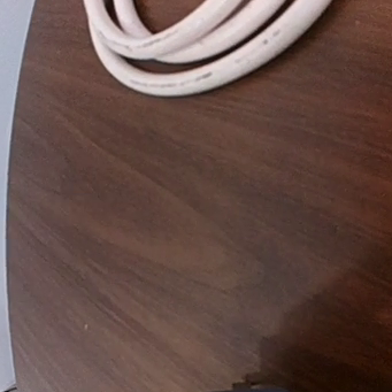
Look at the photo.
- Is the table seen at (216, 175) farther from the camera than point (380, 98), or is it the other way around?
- the table seen at (216, 175)
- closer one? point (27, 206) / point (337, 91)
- point (337, 91)
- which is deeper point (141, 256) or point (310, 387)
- point (141, 256)
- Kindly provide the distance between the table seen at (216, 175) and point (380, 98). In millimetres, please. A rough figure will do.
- 53 mm
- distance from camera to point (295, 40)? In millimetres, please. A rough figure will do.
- 96 mm
